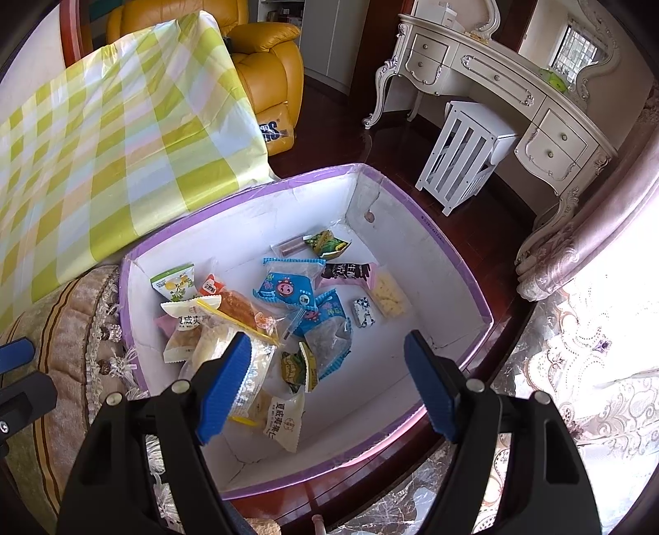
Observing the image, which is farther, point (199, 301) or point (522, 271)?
point (522, 271)

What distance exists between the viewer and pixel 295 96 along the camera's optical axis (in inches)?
36.50

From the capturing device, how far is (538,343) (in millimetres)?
727

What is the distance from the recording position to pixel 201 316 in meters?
0.220

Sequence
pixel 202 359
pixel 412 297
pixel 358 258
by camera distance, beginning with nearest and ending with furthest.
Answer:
pixel 202 359, pixel 412 297, pixel 358 258

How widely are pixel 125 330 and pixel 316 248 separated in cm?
25.3

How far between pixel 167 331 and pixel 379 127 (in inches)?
64.58

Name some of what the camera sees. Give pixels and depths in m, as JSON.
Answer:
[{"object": "snacks", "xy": [286, 301], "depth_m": 0.278}, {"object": "purple-rimmed box", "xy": [449, 255], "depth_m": 0.250}]

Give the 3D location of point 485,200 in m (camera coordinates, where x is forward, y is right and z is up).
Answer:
(1.238, 0.919, 0.412)

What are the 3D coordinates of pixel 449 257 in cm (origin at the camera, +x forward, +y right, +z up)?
(24.9, 13.0, 1.5)

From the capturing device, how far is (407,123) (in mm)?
1540

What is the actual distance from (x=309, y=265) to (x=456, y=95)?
1344 millimetres

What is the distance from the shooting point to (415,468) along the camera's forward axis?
0.564 meters

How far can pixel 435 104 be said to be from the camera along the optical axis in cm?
132.5

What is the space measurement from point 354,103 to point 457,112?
92.2 centimetres

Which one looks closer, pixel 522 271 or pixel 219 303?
pixel 219 303

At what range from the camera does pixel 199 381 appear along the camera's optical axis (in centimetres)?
7.5

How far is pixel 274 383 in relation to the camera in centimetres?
25.8
